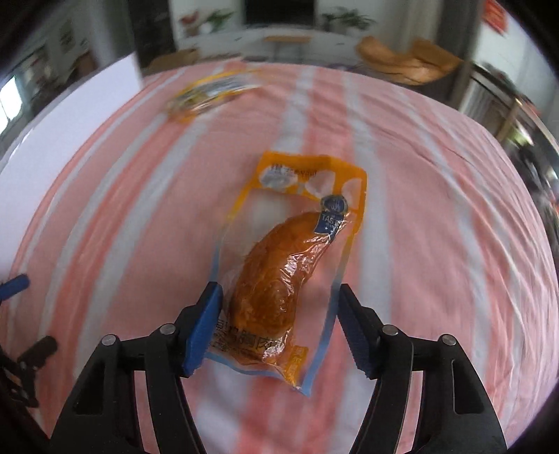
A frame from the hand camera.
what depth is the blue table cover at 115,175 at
This photo doesn't show any blue table cover.
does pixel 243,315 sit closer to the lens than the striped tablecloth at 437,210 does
yes
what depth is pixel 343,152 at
184 millimetres
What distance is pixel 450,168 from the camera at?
184 millimetres
